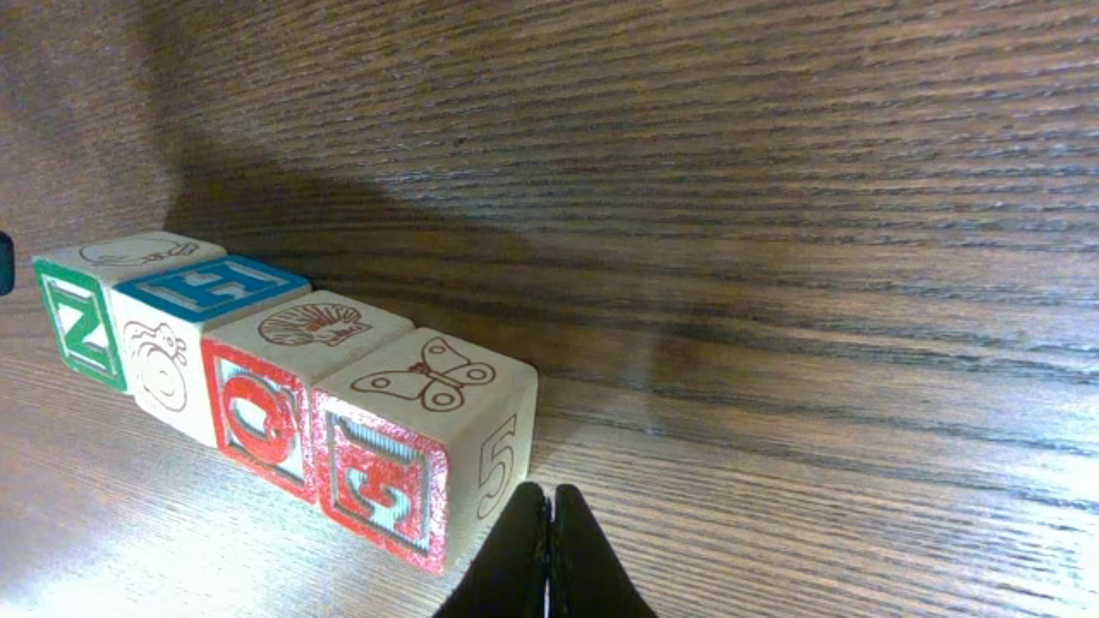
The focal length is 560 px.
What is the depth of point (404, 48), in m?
0.103
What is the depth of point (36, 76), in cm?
16.4
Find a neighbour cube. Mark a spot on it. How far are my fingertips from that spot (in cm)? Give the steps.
Where the fingertips would meet: at (543, 511), depth ~ 9.5 cm
Neighbour cube: at (421, 412), depth ~ 9.4 cm
Ahead = object depth - fingertip depth = 9.4 - 9.5 = -0.1 cm
Right of the fingertips ~ -2.1 cm
Down from the fingertips ~ -1.7 cm
Total distance = sqrt(ahead**2 + right**2 + down**2) = sqrt((-0.1)**2 + (-2.1)**2 + (-1.7)**2) = 2.7 cm
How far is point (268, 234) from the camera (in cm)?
13.7
